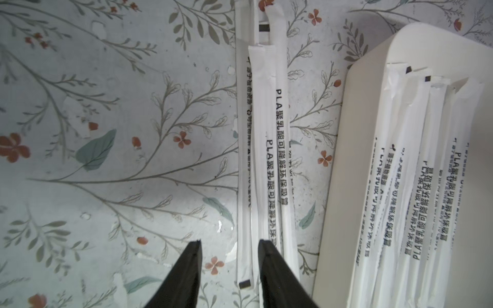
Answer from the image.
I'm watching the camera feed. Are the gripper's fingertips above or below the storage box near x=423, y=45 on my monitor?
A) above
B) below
B
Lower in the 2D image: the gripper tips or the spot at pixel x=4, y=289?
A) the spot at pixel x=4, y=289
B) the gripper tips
A
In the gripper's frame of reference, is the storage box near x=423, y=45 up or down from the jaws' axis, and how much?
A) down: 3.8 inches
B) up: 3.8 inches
B
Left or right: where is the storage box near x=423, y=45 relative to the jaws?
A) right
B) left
A
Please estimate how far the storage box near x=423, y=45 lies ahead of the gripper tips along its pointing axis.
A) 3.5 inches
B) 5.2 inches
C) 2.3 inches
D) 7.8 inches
A
